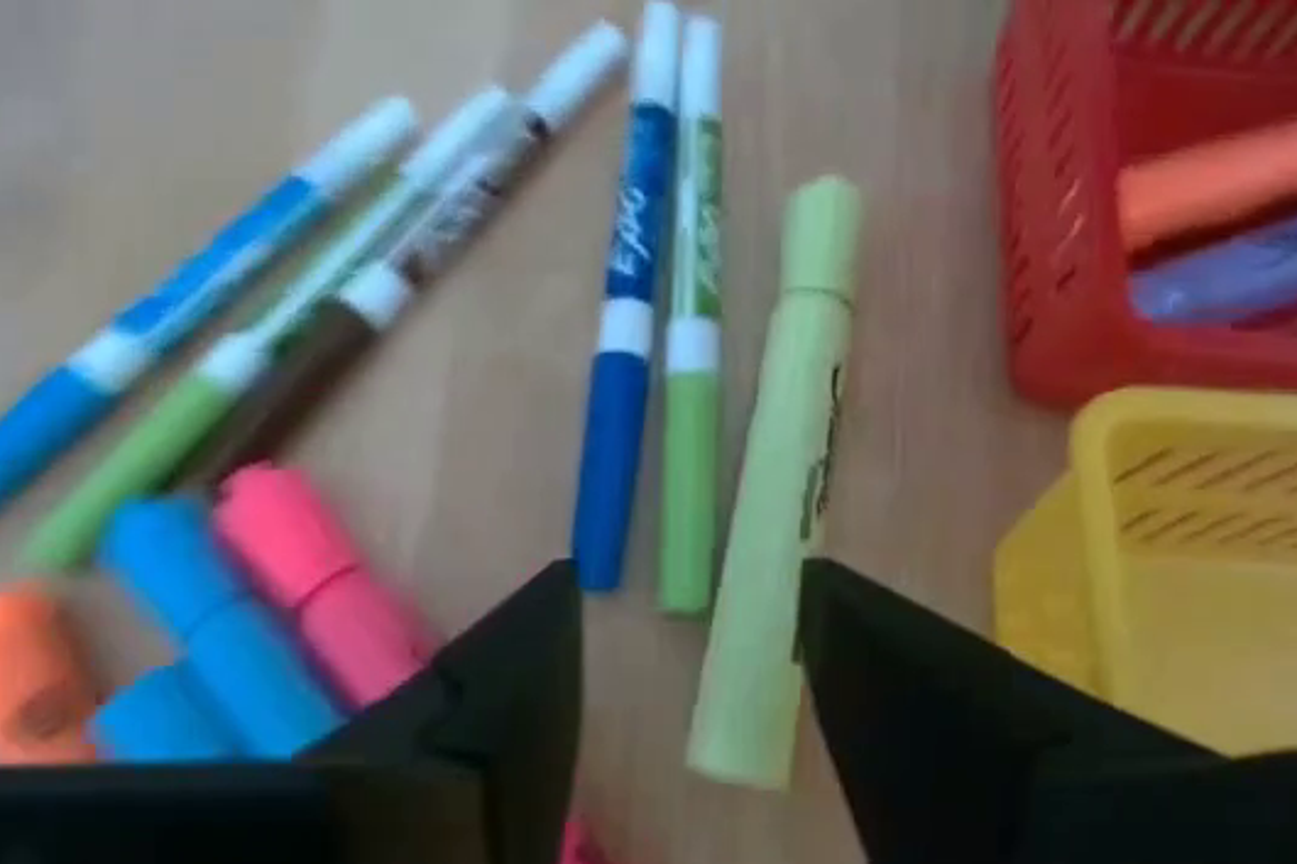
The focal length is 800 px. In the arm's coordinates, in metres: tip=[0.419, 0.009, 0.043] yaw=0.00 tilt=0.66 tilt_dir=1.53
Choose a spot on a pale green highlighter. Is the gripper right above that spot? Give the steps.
Pale green highlighter: at (774, 512)
Where the gripper would land: (656, 623)
Gap right in the picture: about 0.021 m
Gap up in the picture: about 0.019 m
Picture right, in the arm's axes = (cos(yaw), sin(yaw)) = (cos(0.00), sin(0.00)) = (1.000, 0.000)
Picture up, in the arm's axes = (-sin(yaw), cos(yaw)) = (0.000, 1.000)
Move = gap right * picture right + gap up * picture up = 0.021 * (1.000, 0.000) + 0.019 * (0.000, 1.000) = (0.021, 0.019) m
Goal = tip + move = (0.419, 0.009) + (0.021, 0.019) = (0.440, 0.028) m
Length of the move = sqrt(0.021^2 + 0.019^2) = 0.028 m
Lined up (within 0.02 m)? 0.028 >= 0.02, so no
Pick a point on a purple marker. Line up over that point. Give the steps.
Purple marker: at (1266, 258)
Where the gripper would land: (656, 623)
Gap right in the picture: about 0.124 m
Gap up in the picture: about 0.070 m
Picture right, in the arm's axes = (cos(yaw), sin(yaw)) = (cos(0.00), sin(0.00)) = (1.000, 0.000)
Picture up, in the arm's axes = (-sin(yaw), cos(yaw)) = (0.000, 1.000)
Move = gap right * picture right + gap up * picture up = 0.124 * (1.000, 0.000) + 0.070 * (0.000, 1.000) = (0.124, 0.070) m
Goal = tip + move = (0.419, 0.009) + (0.124, 0.070) = (0.543, 0.079) m
Length of the move = sqrt(0.124^2 + 0.070^2) = 0.142 m
Lined up before the move (within 0.02 m)? 0.142 >= 0.02, so no
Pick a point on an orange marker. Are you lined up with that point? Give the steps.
Orange marker: at (1256, 167)
Where the gripper would land: (656, 623)
Gap right in the picture: about 0.124 m
Gap up in the picture: about 0.089 m
Picture right, in the arm's axes = (cos(yaw), sin(yaw)) = (cos(0.00), sin(0.00)) = (1.000, 0.000)
Picture up, in the arm's axes = (-sin(yaw), cos(yaw)) = (0.000, 1.000)
Move = gap right * picture right + gap up * picture up = 0.124 * (1.000, 0.000) + 0.089 * (0.000, 1.000) = (0.124, 0.089) m
Goal = tip + move = (0.419, 0.009) + (0.124, 0.089) = (0.543, 0.098) m
Length of the move = sqrt(0.124^2 + 0.089^2) = 0.153 m
Lined up (within 0.02 m)? 0.153 >= 0.02, so no
